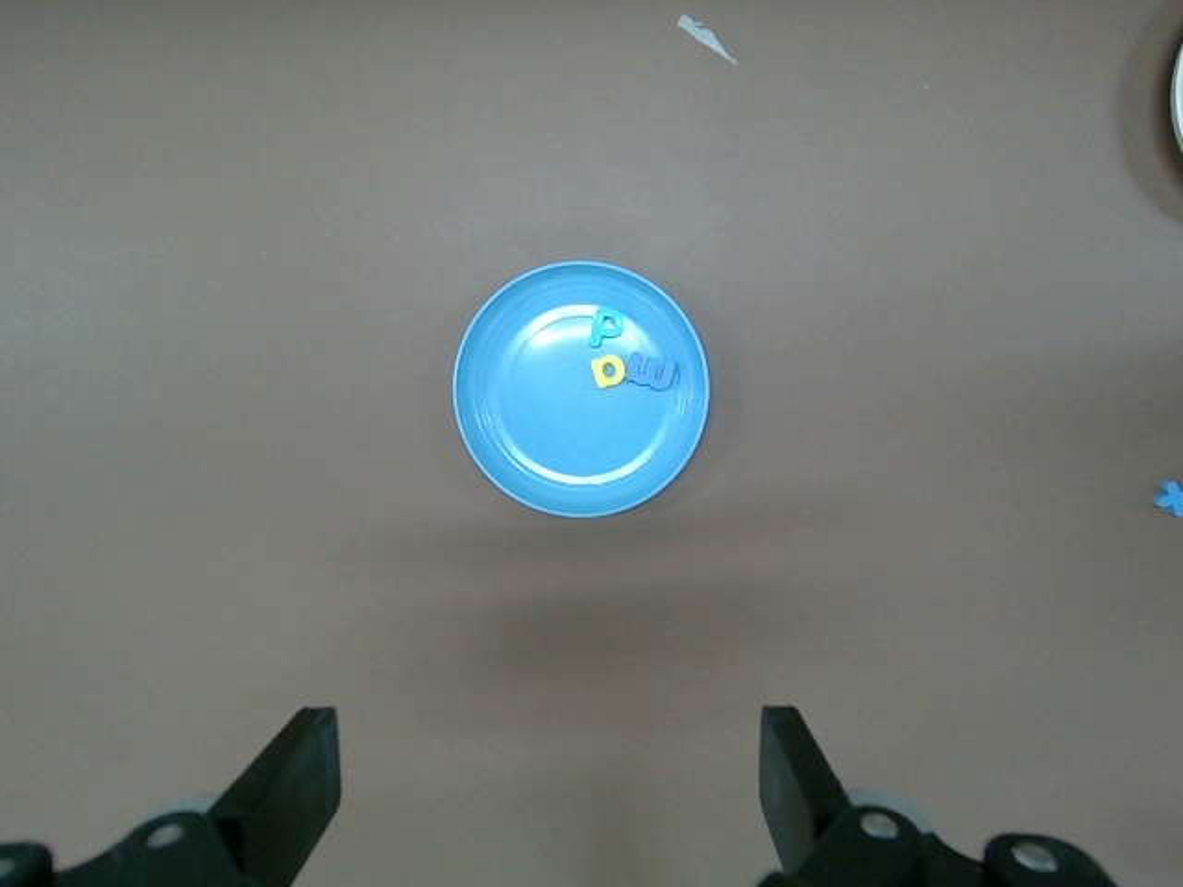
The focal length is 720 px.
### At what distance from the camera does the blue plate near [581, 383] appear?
56.9 cm

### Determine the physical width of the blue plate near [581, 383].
19.8 cm

